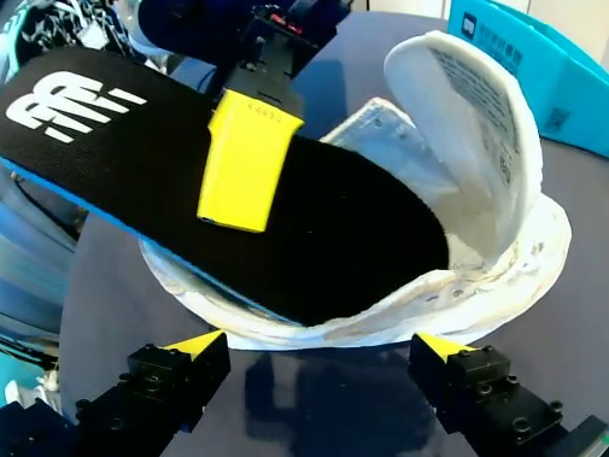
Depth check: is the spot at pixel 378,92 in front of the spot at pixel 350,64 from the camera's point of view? yes
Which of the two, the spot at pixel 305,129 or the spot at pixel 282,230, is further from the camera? the spot at pixel 305,129
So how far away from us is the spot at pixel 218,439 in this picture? approx. 13.7 centimetres
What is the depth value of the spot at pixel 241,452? approx. 13.1 centimetres
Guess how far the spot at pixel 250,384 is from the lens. approx. 15.8 centimetres
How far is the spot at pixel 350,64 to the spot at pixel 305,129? approx. 18.1 centimetres
